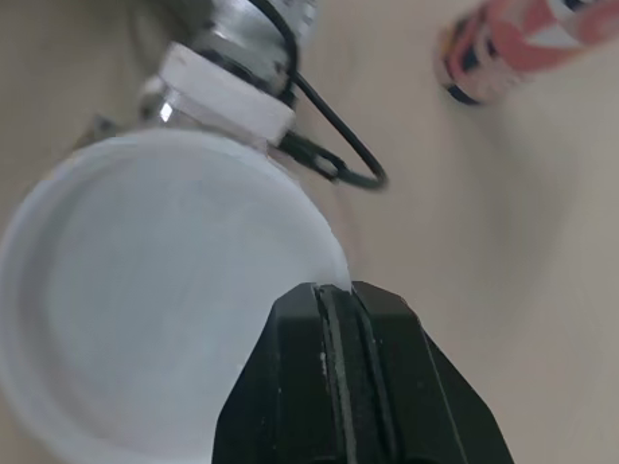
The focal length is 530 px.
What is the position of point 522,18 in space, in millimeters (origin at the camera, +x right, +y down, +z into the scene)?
(124, -125, 313)

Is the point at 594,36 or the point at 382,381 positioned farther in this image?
the point at 594,36

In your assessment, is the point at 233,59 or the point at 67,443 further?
the point at 233,59

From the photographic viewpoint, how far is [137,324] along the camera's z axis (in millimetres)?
107

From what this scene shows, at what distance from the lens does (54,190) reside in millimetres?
96

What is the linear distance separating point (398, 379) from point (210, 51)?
0.633 feet

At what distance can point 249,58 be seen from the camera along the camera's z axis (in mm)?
232

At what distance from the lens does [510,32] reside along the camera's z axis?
1.056 feet

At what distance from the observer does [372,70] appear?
0.35 metres

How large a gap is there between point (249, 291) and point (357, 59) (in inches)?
10.59

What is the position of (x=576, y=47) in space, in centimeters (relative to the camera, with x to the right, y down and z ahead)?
(15.3, -10.5, 30.8)

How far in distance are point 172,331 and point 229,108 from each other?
98 mm

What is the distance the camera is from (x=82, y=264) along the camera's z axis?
0.337 feet

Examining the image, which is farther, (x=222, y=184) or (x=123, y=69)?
(x=123, y=69)

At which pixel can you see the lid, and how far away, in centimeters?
(147, 326), 10.7 centimeters

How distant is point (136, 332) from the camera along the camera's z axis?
4.20 inches

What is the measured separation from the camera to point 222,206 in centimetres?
10.5
